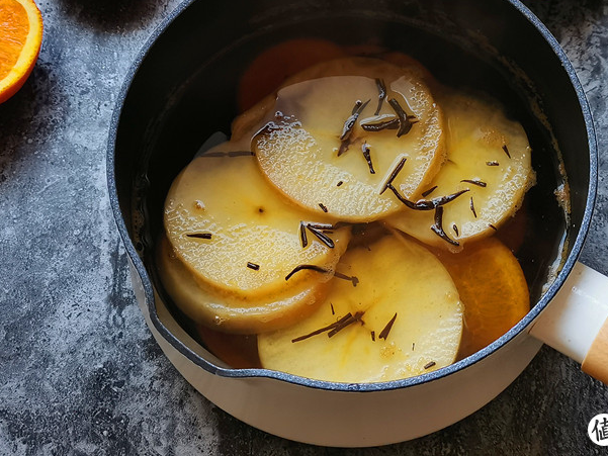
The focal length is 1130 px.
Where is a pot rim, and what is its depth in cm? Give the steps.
Position in the image: (296, 377)
Opposite edges: (114, 211), (596, 163)
Size in the image = sqrt((596 - 114)**2 + (211 - 163)**2) = 484 px
True size ~ 17.4 cm
Depth = focal length * true size / size in the image = 1130 * 17.4 / 484 = 40.6 cm
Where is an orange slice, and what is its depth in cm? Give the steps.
Position in the image: (488, 291)
Opposite edges: (486, 240), (489, 344)
Size in the image = sqrt((489 - 486)**2 + (344 - 240)**2) = 104 px
True size ~ 4.4 cm
Depth = focal length * true size / size in the image = 1130 * 4.4 / 104 = 47.8 cm
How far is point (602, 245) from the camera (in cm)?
51.6
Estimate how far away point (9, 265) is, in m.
0.516
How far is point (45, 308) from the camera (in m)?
0.510
